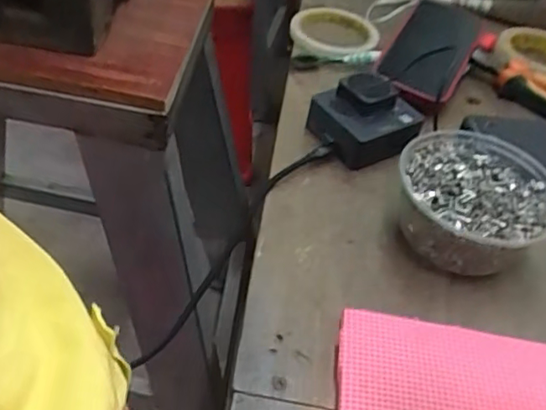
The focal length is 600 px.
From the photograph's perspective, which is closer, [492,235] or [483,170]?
[492,235]

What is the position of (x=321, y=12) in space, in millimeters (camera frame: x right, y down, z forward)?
(54, -216, 673)

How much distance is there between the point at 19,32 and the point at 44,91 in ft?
0.304

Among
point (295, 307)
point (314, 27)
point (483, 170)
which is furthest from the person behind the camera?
point (314, 27)

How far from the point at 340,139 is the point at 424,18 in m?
0.257

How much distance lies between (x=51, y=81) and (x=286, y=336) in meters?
0.385

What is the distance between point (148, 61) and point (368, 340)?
1.337 ft

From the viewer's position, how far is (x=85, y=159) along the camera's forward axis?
669 millimetres

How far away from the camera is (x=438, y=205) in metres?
0.414

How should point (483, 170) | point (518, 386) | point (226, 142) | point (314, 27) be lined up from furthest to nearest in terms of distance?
1. point (226, 142)
2. point (314, 27)
3. point (483, 170)
4. point (518, 386)

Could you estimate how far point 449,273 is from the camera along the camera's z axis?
1.415ft

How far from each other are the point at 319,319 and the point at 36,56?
430 millimetres

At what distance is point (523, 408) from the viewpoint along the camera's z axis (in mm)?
350

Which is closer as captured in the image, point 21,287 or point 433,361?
point 21,287

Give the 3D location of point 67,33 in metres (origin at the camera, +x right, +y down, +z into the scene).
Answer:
(-0.222, -0.185, 0.638)

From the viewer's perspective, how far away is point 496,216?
1.302 ft

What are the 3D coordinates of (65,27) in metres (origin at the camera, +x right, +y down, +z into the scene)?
(-0.226, -0.193, 0.643)

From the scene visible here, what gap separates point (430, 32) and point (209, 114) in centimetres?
35.1

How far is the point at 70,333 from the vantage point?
0.817ft

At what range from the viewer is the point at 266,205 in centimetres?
46.7

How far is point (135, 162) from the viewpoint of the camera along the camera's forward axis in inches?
26.04

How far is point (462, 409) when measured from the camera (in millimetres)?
345
